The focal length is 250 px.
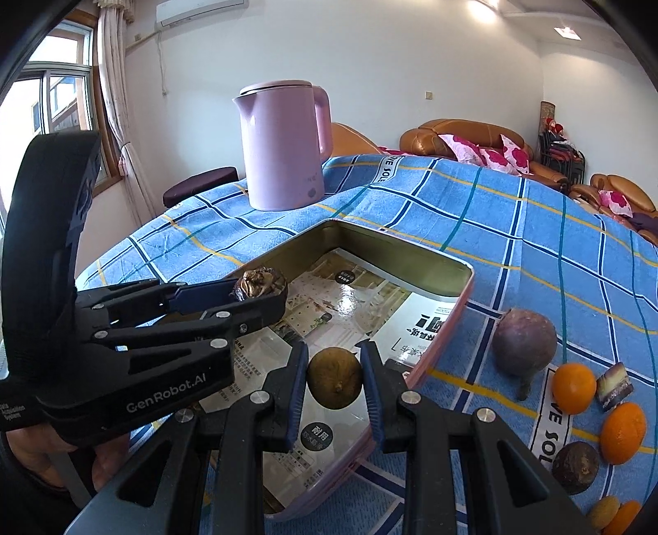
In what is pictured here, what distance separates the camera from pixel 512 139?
2.13 metres

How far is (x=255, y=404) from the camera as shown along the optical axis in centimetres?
7.1

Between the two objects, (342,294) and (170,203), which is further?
(170,203)

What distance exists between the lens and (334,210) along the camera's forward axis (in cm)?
35.0

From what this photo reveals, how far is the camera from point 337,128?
112.8cm

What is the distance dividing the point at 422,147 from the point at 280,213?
214.7 centimetres

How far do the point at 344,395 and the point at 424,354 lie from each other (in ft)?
0.15

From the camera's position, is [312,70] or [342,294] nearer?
[342,294]

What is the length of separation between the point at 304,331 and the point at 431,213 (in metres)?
0.25

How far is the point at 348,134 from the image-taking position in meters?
1.09

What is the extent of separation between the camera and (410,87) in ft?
6.16

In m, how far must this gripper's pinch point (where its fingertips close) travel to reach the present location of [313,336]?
0.06

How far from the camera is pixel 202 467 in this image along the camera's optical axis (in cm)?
5.3

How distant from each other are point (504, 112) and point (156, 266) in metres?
3.82

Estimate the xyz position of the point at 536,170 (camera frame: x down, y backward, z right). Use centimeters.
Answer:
(-135.6, -206.7, 246.1)

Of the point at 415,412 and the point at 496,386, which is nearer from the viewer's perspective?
the point at 415,412

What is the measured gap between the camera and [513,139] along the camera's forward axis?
213.5 cm

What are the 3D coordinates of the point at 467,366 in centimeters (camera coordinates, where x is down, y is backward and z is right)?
(5.8, -15.1, 9.5)

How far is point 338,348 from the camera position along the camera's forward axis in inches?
4.36

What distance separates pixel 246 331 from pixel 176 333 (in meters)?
0.04

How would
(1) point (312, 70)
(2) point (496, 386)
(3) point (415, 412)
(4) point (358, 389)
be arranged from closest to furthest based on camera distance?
(3) point (415, 412)
(4) point (358, 389)
(2) point (496, 386)
(1) point (312, 70)

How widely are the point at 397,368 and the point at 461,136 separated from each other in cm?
272.1

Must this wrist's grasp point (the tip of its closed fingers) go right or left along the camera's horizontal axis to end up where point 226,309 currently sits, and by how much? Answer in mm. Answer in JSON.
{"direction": "left", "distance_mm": 55}

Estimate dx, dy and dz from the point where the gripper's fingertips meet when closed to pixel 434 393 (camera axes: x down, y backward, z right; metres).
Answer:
(0.033, -0.011, 0.064)

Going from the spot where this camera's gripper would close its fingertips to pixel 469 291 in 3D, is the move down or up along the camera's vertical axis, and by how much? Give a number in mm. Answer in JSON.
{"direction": "up", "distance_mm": 31}

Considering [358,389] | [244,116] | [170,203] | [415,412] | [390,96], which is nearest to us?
[415,412]

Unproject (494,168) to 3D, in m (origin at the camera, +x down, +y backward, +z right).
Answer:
(-1.054, -1.790, 1.487)
